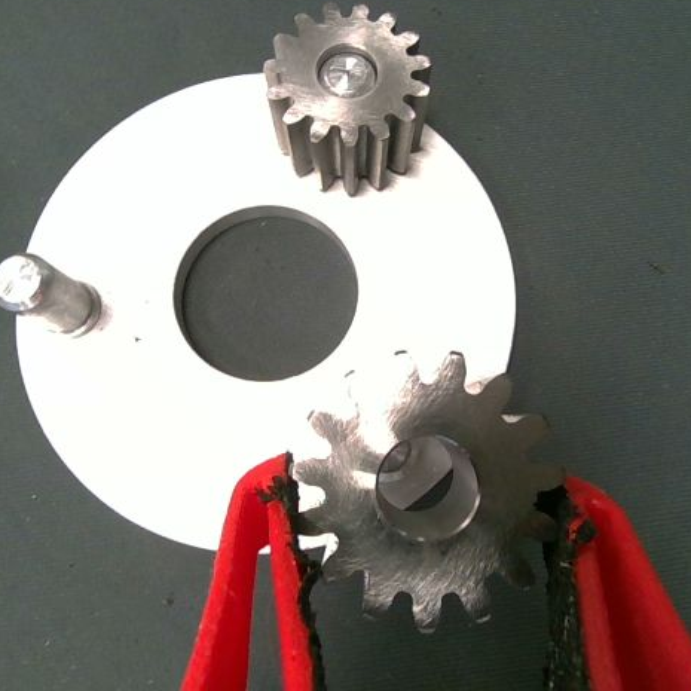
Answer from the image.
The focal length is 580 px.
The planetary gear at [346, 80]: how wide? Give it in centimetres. 3.8 cm
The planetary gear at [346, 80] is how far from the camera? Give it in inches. 5.4 in
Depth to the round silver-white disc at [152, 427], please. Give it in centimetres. 14.5 cm
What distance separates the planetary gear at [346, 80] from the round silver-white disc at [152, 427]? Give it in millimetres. 98 mm
